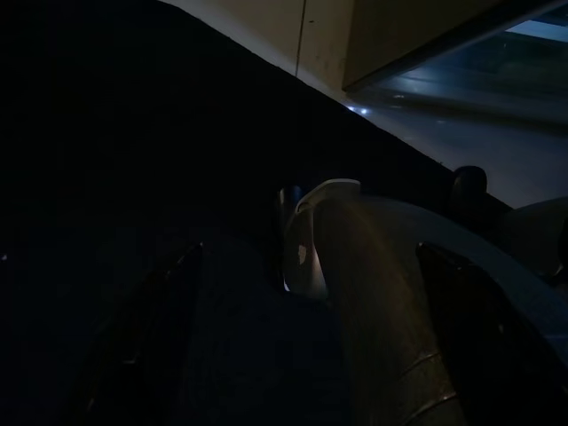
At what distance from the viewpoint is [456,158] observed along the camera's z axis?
64.7 centimetres

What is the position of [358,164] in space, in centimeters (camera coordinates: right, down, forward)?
(12.2, -7.8, 61.8)

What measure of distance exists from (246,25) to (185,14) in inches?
3.74

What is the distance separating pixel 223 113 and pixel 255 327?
0.364 m

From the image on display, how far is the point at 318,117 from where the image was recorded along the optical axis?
602mm

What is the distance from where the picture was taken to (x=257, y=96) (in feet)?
1.919

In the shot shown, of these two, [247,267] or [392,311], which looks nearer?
[392,311]

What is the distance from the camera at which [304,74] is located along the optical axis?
0.595m

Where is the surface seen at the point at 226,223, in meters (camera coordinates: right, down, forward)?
(-0.102, 0.022, 0.593)

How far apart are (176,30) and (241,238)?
13.62 inches

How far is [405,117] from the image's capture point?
623 mm

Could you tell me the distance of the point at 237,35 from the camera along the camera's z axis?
1.881 ft

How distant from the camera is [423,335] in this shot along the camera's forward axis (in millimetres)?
105

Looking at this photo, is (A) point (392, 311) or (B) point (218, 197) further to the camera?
(B) point (218, 197)

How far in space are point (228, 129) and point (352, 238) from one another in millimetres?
448

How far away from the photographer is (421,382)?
95mm

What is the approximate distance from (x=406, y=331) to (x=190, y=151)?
52.4 cm

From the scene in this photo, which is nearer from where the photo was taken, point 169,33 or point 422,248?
point 422,248

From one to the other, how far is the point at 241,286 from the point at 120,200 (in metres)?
0.242

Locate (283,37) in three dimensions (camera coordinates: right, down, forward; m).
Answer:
(-0.008, -0.283, 0.584)

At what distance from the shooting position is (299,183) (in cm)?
60.5
